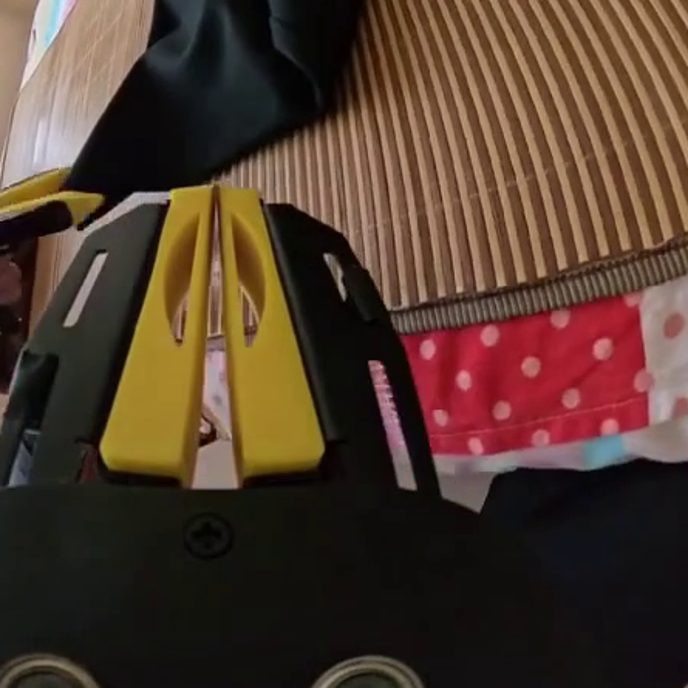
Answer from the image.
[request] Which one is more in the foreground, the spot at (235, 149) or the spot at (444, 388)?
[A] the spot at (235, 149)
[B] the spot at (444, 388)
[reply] [B] the spot at (444, 388)
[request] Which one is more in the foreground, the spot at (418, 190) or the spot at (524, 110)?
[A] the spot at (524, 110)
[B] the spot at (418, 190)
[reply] [A] the spot at (524, 110)
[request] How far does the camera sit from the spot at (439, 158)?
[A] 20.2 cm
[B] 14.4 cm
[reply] [A] 20.2 cm
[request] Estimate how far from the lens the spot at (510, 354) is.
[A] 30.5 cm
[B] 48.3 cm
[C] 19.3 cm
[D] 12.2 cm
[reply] [C] 19.3 cm
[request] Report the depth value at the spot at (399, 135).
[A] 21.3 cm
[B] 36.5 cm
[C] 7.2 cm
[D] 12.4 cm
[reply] [A] 21.3 cm
